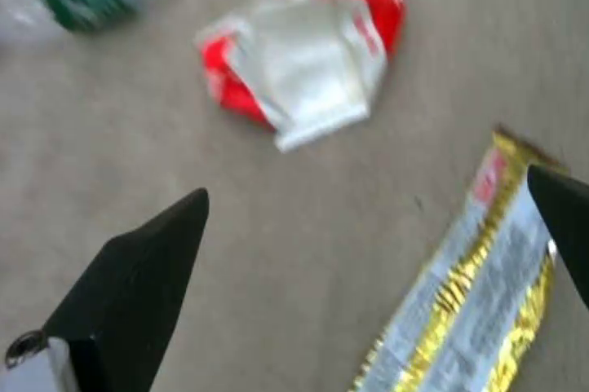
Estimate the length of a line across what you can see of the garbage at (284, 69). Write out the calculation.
True span ≈ 14.1 cm
Edge pixels: (214, 98), (401, 21)
Span in the image = sqrt((401 - 214)^2 + (98 - 21)^2) = 202 px
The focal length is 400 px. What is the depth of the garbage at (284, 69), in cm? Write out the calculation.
Distance = focal length * true span / span in the image = 400 * 14.1 / 202 = 27.9 cm
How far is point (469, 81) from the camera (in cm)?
29.8
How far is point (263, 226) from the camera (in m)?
0.28
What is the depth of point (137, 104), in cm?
31.8
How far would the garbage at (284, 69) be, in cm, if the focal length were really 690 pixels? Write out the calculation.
Distance = focal length * true span / span in the image = 690 * 14.1 / 202 = 48.2 cm
